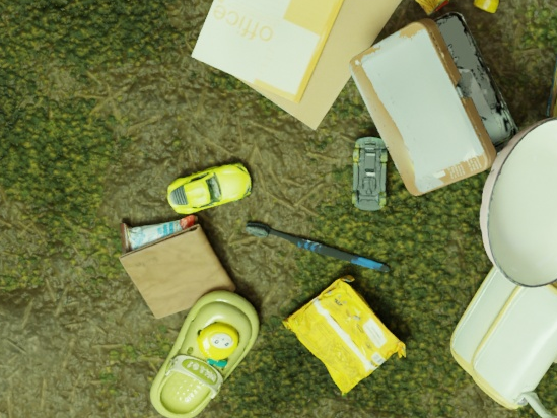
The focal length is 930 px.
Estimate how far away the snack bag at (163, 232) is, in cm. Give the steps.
Opposite edges: (121, 233), (196, 224)
True size: about 9.5 cm
Size in the image = sqrt((196 - 121)^2 + (233 - 224)^2) = 76 px
Depth = focal length * true size / size in the image = 930 * 9.5 / 76 = 116.2 cm
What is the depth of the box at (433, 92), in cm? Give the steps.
Opposite edges: (398, 30), (470, 175)
True size: about 18.4 cm
Size in the image = sqrt((470 - 398)^2 + (175 - 30)^2) = 162 px
Depth = focal length * true size / size in the image = 930 * 18.4 / 162 = 105.6 cm
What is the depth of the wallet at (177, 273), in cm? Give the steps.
Opposite edges: (123, 223), (175, 313)
True size: about 12.9 cm
Size in the image = sqrt((175 - 123)^2 + (313 - 223)^2) = 104 px
Depth = focal length * true size / size in the image = 930 * 12.9 / 104 = 115.4 cm
